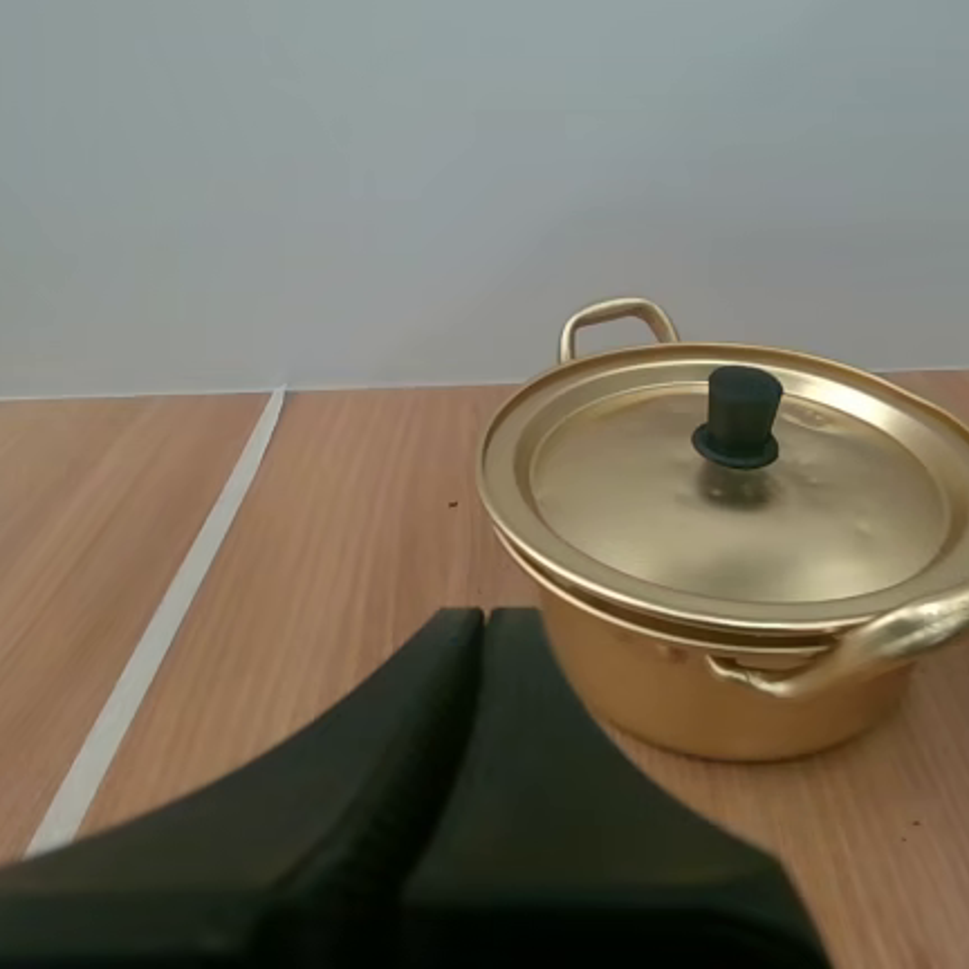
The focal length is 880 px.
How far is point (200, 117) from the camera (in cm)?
42.4
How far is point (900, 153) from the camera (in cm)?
44.5
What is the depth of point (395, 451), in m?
0.442
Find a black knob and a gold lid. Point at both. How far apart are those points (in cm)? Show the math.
Black knob: at (736, 440), depth ≈ 27.7 cm
Gold lid: at (882, 508), depth ≈ 26.8 cm
Gap across the image ≈ 4.8 cm
Depth gap = 27.7 − 26.8 = 0.9 cm
Total distance = √(gap across the image² + depth gap²) = √(4.8² + 0.9²) = 4.9 cm
